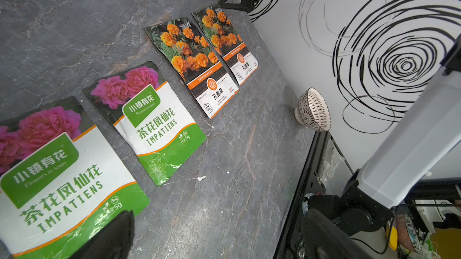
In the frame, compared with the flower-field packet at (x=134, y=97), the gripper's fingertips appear lower.
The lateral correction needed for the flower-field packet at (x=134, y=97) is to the left.
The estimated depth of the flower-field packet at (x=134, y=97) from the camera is 251 mm.
